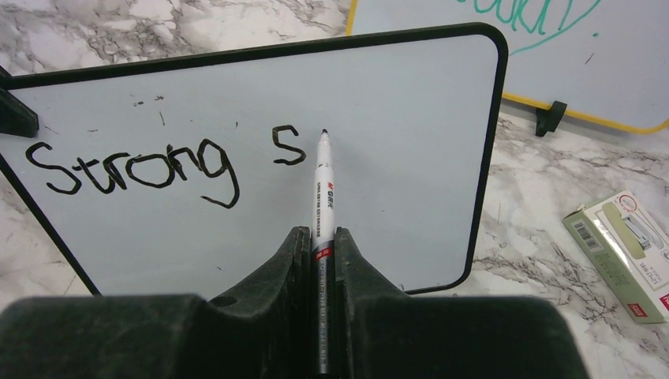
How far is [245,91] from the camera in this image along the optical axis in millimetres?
192

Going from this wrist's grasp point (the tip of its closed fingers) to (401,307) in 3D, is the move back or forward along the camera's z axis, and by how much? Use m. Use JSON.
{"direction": "back", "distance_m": 0.114}

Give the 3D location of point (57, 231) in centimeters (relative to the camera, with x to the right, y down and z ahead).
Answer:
(-18.8, 2.7, 22.8)

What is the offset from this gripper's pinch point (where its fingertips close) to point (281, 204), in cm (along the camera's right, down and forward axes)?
(-3.3, -1.0, 8.5)

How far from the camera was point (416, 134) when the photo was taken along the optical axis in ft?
0.71

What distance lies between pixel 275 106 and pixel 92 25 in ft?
1.27

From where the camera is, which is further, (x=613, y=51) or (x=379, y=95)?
(x=613, y=51)

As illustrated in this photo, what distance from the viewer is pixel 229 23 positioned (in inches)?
16.87

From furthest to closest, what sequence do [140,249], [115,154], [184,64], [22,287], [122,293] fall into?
[22,287]
[122,293]
[140,249]
[115,154]
[184,64]

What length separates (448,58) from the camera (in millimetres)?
191

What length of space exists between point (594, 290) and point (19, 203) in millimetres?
576

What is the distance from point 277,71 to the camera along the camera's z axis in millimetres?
188

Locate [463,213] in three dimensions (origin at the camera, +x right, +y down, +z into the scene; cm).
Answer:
(9.5, 1.6, 25.6)

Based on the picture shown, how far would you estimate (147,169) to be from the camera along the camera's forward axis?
0.21m

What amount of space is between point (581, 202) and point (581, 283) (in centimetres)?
8.4

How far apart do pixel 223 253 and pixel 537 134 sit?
0.35 m

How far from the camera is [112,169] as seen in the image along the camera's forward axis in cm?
20.9

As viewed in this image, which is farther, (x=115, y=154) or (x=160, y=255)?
(x=160, y=255)

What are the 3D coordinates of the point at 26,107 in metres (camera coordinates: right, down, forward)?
(-0.169, -0.046, 0.185)

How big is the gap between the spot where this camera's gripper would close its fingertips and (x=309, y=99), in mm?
88

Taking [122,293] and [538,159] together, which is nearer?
[122,293]

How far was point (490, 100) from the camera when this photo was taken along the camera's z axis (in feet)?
0.68

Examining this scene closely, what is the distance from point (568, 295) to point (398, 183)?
224 mm

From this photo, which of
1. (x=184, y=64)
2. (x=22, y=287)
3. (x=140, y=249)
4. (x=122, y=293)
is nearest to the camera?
(x=184, y=64)

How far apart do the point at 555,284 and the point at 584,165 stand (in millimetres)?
139

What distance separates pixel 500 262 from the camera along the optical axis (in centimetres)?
33.2

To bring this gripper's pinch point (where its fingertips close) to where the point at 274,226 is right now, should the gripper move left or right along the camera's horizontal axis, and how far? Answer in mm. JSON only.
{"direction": "left", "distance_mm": 38}
